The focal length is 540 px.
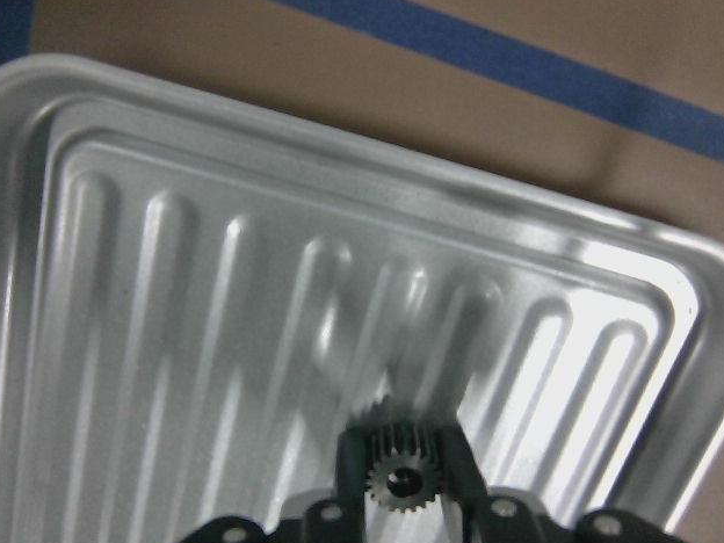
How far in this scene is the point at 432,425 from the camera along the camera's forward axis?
5.84 inches

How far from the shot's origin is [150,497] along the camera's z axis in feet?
0.52

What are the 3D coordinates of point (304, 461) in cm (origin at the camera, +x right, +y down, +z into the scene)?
(-1.6, 5.4, 15.3)

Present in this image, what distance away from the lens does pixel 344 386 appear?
5.75 inches

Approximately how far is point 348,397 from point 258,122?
2.95 inches

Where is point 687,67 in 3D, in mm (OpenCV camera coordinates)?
(74, -46, 122)

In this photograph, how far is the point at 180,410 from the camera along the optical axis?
150mm

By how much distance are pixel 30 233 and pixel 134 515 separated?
0.09 m

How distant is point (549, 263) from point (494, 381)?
3.4 centimetres

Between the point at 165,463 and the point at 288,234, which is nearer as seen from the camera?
the point at 288,234

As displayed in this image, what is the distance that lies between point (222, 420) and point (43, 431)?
2.05 inches

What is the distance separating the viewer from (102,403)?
150mm

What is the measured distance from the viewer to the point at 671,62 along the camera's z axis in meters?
0.12

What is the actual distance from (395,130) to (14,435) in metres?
0.14

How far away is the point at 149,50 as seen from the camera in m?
0.12

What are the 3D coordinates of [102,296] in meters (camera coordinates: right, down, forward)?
(-0.068, 0.007, 0.141)

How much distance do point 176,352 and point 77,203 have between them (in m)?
0.04

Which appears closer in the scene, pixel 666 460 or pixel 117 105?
pixel 117 105

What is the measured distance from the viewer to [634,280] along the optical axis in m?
0.13

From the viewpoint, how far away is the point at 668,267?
0.435ft
